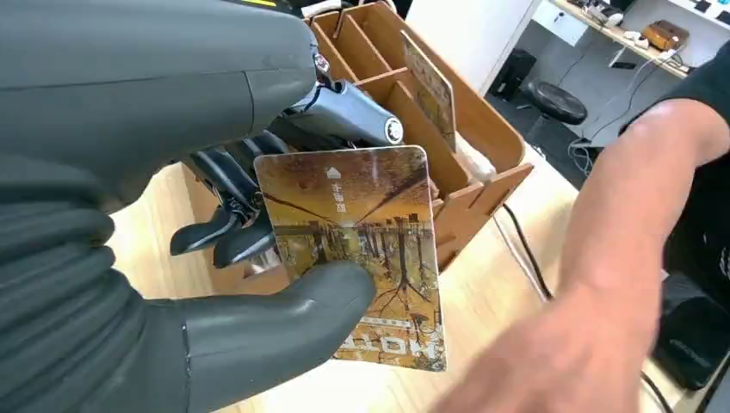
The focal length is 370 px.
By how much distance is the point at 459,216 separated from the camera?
0.725 ft

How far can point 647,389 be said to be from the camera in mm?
301

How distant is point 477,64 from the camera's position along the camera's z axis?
22.45 inches

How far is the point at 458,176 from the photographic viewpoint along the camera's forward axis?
0.221 metres

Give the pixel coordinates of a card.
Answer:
(362, 249)
